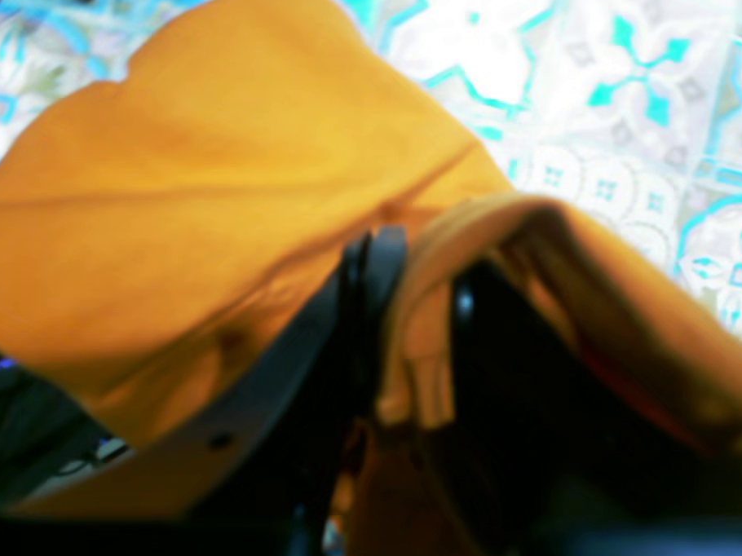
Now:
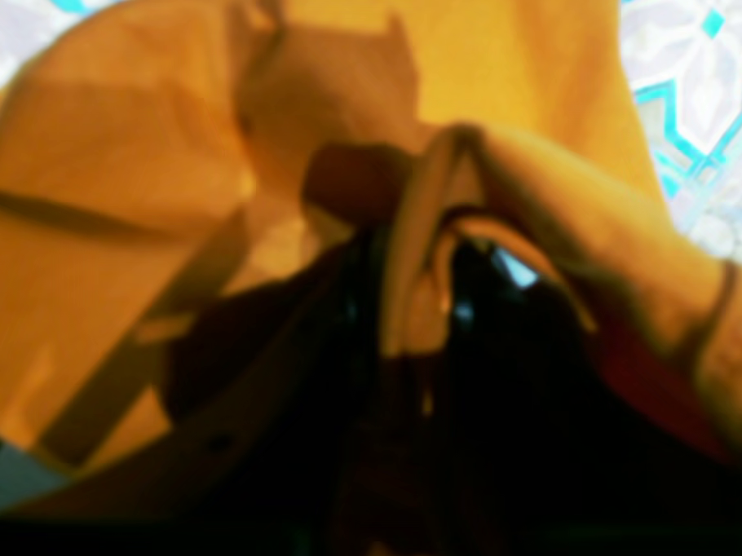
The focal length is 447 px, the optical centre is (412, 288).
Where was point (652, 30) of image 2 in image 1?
[426, 39]
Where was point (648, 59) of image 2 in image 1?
[434, 50]
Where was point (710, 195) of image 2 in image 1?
[536, 126]
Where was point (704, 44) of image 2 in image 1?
[476, 28]
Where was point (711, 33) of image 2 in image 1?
[478, 20]
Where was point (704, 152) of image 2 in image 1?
[514, 97]
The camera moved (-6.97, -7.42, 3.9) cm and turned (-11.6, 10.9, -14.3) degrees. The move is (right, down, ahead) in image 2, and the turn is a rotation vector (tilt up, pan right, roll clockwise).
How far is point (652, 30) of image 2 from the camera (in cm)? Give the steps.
Same point in image 1: (426, 39)
Lens distortion: small
With the camera's turn undone = (426, 39) rotated by (11.6, -10.9, 14.3) degrees = (420, -93)
Parallax in x = 420 − 652 = -232 px
Pixels from centre = 420 − 412 = 8 px
Depth = (focal length × move right − pixels from centre × move ahead) / parallax = (447 × (-6.97) − 8 × 3.9) / (-232) = (-3115.59 − 31.2) / (-232) = -3146.79 / (-232) = 13.6 cm
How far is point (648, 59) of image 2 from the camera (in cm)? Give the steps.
Same point in image 1: (434, 50)
Lens distortion: small
With the camera's turn undone = (434, 50) rotated by (11.6, -10.9, 14.3) degrees = (425, -76)
Parallax in x = 425 − 648 = -223 px
Pixels from centre = 425 − 412 = 13 px
Depth = (focal length × move right − pixels from centre × move ahead) / parallax = (447 × (-6.97) − 13 × 3.9) / (-223) = (-3115.59 − 50.7) / (-223) = -3166.29 / (-223) = 14.2 cm
